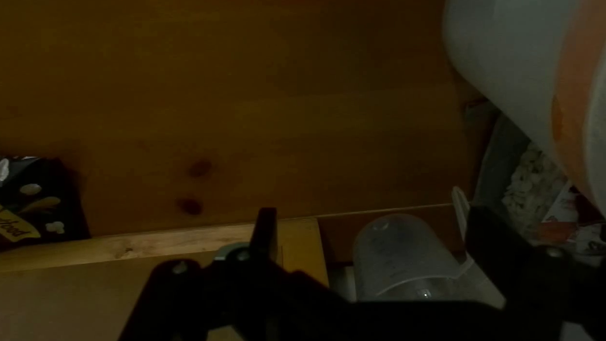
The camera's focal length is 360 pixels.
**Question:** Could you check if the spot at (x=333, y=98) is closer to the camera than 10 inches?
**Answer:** nope

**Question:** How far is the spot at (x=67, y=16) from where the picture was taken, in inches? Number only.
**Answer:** 11.9

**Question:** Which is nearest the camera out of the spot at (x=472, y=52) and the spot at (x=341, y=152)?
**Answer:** spot at (x=472, y=52)

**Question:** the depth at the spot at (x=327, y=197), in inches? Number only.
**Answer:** 16.2

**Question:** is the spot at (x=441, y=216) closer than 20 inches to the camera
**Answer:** yep

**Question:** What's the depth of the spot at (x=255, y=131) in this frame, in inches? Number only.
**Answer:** 14.4

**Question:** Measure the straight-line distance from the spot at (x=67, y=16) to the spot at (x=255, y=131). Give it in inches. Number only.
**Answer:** 7.2

